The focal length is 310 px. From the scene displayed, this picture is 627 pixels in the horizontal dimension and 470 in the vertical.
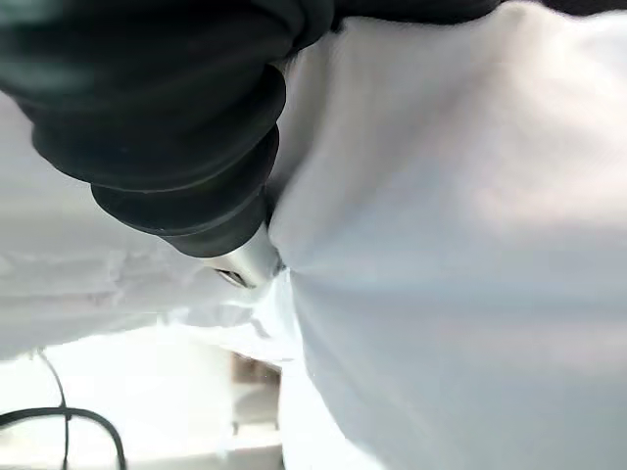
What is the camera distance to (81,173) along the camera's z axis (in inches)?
2.82

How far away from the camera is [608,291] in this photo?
8.8cm

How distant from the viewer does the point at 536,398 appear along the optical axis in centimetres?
9.4

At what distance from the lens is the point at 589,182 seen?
0.090 metres

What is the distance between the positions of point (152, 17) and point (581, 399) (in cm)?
13.8

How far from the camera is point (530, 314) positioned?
9.8cm

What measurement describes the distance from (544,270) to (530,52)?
0.067m

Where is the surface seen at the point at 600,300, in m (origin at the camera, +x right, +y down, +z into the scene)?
(0.085, 0.014, 0.087)

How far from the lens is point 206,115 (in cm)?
6.7

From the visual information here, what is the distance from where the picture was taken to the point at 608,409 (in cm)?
8.3

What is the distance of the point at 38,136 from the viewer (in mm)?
67

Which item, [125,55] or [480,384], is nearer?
[125,55]

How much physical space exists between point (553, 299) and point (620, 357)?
0.070 feet

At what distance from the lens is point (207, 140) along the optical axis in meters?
0.070

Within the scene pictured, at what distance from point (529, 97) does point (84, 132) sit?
0.120m

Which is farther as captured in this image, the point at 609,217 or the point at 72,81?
the point at 609,217

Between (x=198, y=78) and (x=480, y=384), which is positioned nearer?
(x=198, y=78)

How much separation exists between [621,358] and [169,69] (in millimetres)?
131

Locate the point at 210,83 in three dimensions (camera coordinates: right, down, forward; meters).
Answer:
(-0.018, -0.033, 0.061)

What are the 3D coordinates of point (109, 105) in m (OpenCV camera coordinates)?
(-0.035, -0.027, 0.058)

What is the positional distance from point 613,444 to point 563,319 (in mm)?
34
